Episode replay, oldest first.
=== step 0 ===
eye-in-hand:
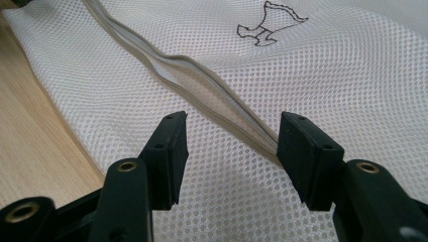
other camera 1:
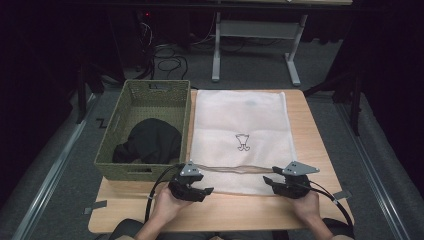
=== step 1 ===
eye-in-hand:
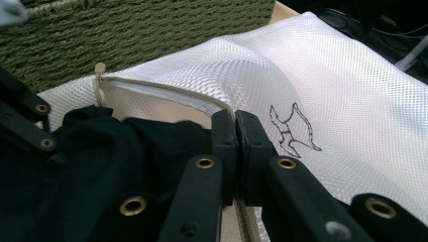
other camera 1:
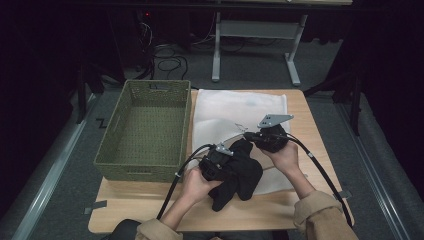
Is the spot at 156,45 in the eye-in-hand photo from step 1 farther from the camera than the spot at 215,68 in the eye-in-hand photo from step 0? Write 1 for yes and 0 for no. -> 1
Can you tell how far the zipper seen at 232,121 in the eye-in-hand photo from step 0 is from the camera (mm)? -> 150 mm
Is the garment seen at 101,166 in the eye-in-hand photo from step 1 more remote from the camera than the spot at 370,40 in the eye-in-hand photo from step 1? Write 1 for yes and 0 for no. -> 0
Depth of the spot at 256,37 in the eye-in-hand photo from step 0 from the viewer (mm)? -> 209 mm
